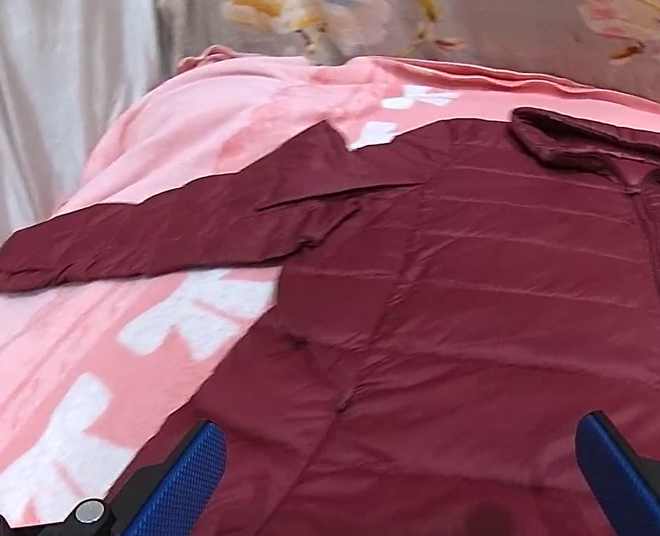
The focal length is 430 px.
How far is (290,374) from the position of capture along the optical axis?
209 millimetres

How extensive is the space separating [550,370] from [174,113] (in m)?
0.548

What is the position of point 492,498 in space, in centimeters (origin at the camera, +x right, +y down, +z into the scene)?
(5.5, 8.1, 12.7)

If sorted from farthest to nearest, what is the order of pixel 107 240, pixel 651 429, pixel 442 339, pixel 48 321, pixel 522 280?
pixel 107 240, pixel 48 321, pixel 522 280, pixel 442 339, pixel 651 429

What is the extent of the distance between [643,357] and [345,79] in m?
0.571

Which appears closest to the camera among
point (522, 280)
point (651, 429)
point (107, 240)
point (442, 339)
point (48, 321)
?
point (651, 429)

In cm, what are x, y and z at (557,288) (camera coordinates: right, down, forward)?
(13.0, 1.1, 22.1)

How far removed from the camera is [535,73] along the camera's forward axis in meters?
0.529

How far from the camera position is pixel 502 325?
20.5 cm

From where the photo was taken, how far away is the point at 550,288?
223 mm

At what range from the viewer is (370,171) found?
1.198 ft

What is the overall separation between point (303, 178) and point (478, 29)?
381 mm

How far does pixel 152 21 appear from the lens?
590 millimetres

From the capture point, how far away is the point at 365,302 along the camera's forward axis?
244mm

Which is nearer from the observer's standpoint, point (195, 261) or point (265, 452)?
point (265, 452)

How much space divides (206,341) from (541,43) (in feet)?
1.839

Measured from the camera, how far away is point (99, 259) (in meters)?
0.359

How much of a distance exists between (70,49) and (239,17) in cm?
29.3

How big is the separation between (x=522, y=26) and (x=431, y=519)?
596 mm

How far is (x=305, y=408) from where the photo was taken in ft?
0.624

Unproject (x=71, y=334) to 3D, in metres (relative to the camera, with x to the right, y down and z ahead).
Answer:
(-0.206, 0.048, 0.290)

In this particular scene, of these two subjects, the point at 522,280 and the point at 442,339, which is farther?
the point at 522,280

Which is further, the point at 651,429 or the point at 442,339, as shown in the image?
the point at 442,339
